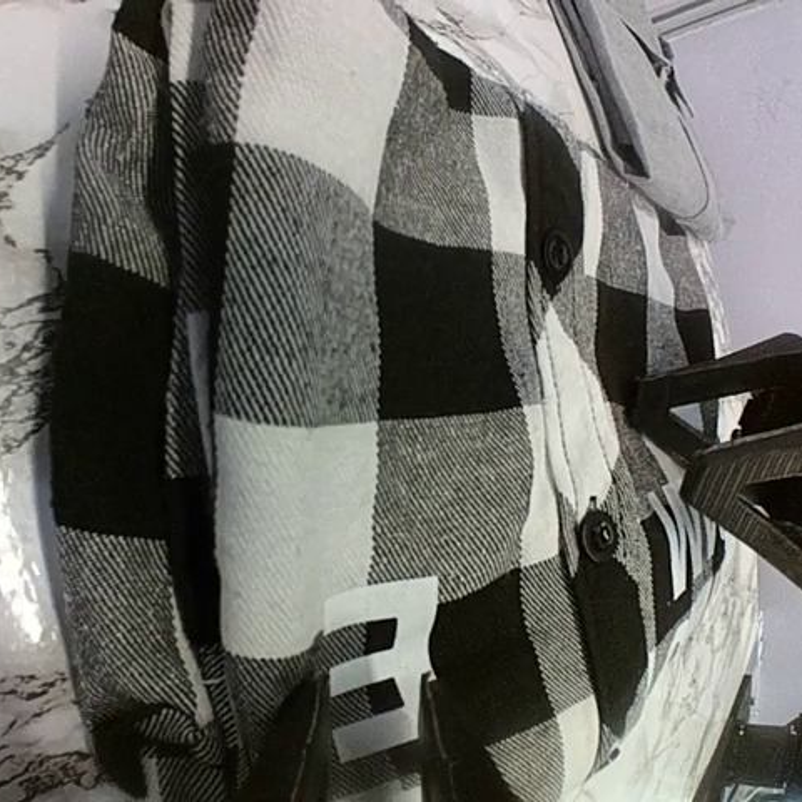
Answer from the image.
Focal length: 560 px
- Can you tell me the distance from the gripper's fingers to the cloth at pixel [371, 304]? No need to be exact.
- 0.07 m.
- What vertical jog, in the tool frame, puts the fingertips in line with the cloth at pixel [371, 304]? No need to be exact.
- Up 0.06 m.
